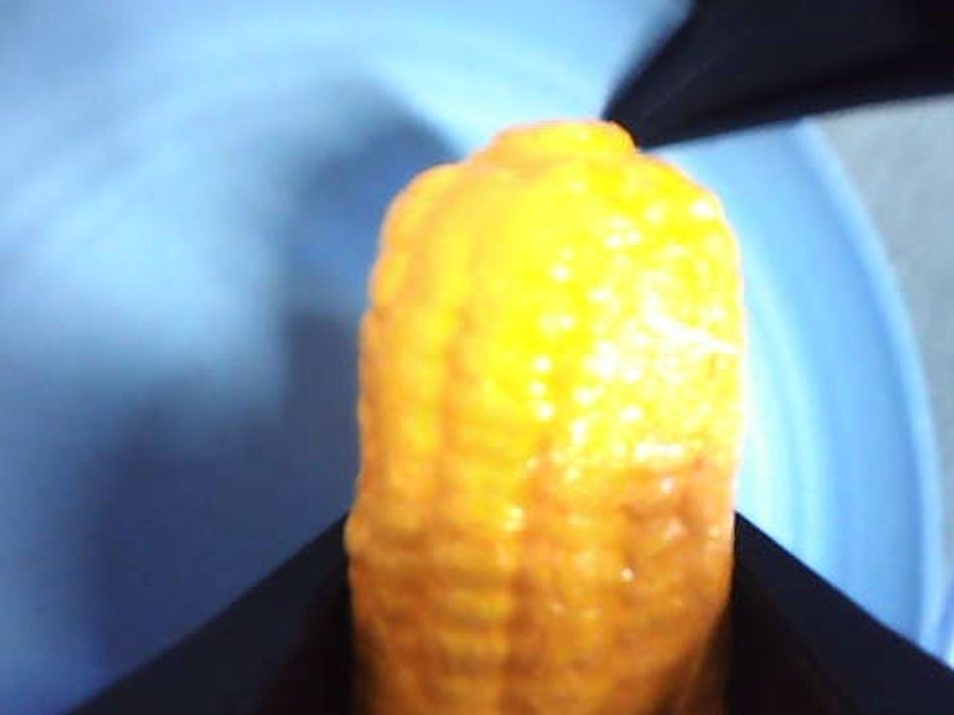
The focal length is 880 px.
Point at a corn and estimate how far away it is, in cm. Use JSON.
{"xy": [556, 424], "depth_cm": 8.1}
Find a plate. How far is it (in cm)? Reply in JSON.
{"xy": [138, 228], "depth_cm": 15.7}
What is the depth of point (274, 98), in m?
0.162
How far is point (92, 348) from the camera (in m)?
0.158
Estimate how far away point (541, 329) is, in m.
0.081
